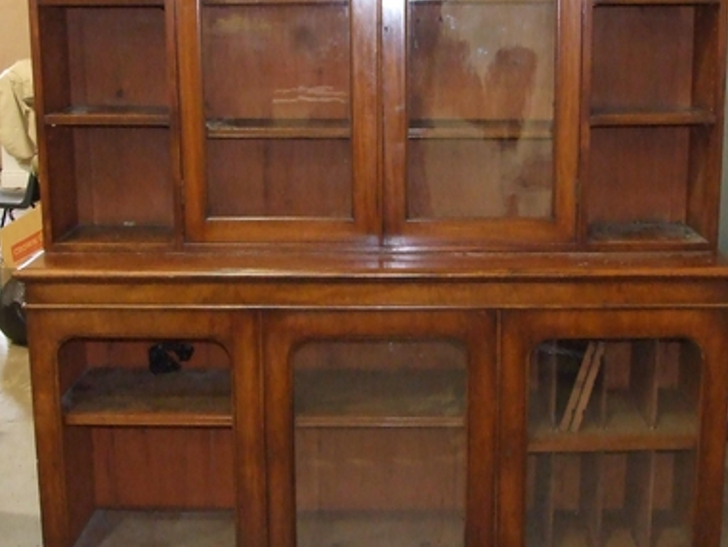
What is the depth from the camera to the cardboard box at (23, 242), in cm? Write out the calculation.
Edges: (40, 204), (3, 270)
True size across the view ≈ 34.2 cm
Size in the image = √((40 − 3)² + (270 − 204)²) = 76 px
Focal length ≈ 860 px
Distance = focal length × true size ÷ size in the image = 860 × 34.2 ÷ 76 = 387.0 cm
